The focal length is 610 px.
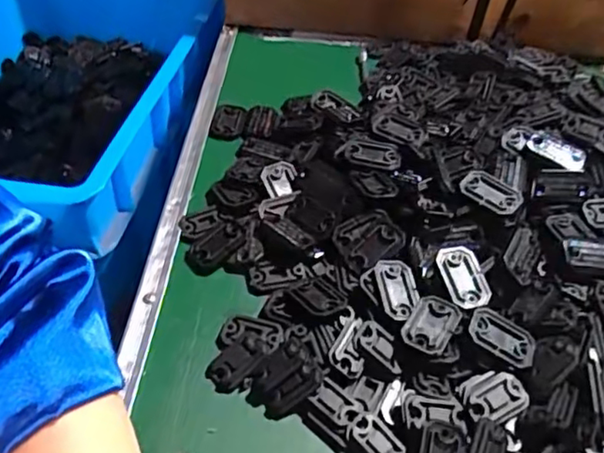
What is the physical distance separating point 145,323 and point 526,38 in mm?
475

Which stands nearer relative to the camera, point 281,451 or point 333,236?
point 281,451

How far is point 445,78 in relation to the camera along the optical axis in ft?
1.834

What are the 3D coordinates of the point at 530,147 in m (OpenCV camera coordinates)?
(0.172, -0.060, 0.464)

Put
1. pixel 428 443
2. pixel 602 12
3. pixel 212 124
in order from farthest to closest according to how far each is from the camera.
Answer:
pixel 602 12, pixel 212 124, pixel 428 443

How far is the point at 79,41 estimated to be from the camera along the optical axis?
3.144ft

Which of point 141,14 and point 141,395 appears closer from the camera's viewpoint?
point 141,395

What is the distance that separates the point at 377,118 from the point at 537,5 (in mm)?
228

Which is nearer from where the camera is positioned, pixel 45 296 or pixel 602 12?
pixel 45 296

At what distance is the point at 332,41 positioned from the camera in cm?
63.3

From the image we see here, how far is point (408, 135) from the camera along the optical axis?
1.552ft

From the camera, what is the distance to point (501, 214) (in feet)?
1.391

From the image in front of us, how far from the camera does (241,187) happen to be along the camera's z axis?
1.515 ft

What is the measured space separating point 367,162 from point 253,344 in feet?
0.543

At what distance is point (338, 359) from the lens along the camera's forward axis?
0.363 meters

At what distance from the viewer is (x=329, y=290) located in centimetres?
40.1

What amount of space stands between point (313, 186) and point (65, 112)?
564mm

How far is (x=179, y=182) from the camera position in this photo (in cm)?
47.9

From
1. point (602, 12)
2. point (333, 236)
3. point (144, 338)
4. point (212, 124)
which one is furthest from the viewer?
point (602, 12)

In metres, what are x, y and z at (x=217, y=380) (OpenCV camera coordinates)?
(-0.050, 0.092, 0.363)

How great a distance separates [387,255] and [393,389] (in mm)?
87

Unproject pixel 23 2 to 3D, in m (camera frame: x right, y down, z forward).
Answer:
(-0.444, -0.357, 0.963)

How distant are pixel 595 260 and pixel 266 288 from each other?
219mm
